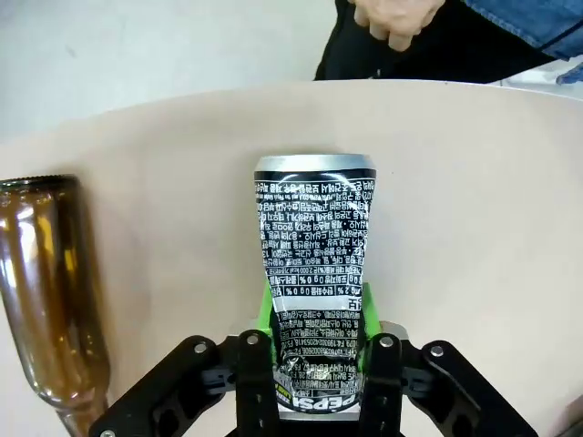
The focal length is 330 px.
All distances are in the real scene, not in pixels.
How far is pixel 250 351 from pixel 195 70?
1052mm

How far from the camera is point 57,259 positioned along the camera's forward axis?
123 millimetres

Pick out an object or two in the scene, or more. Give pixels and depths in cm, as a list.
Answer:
- adjacent brown bottle (46, 291): 11.6 cm
- black can (314, 236): 11.8 cm

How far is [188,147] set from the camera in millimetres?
155

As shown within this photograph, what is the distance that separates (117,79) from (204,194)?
3.502ft

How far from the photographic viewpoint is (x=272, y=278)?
0.124m

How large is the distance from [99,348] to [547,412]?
1.227ft

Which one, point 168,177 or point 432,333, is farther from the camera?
point 432,333

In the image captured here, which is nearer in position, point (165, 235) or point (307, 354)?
point (307, 354)

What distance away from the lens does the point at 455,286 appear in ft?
0.580

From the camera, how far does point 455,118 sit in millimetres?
163

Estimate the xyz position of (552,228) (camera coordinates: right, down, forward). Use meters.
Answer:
(0.180, 0.004, 0.178)

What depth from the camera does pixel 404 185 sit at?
166mm

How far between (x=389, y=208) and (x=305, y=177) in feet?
0.234

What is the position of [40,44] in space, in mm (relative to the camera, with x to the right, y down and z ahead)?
(-993, -708, 889)

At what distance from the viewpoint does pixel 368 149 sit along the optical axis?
0.162 meters

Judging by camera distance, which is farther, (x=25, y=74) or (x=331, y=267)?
(x=25, y=74)

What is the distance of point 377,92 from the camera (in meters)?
0.158
